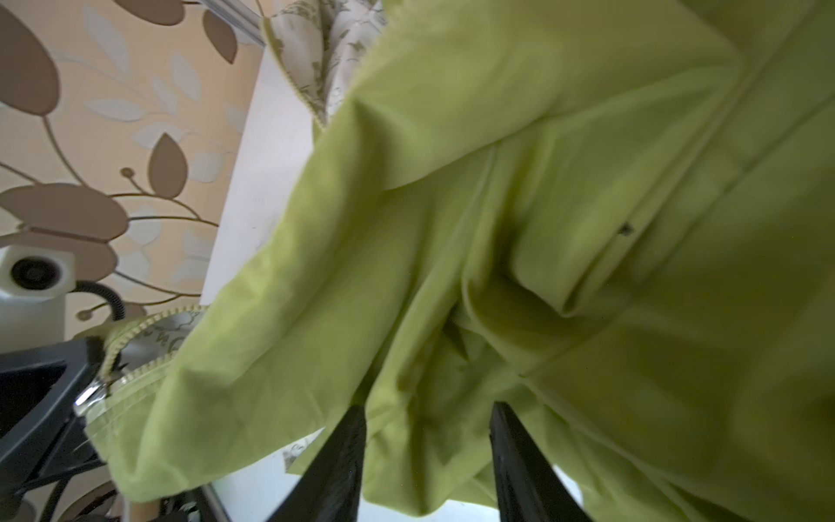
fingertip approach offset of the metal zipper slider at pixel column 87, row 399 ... 4.5 cm.
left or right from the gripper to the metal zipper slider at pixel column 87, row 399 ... Left.
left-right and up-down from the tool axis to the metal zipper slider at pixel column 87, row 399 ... Left by 17.7 cm, then down by 4.5 cm.
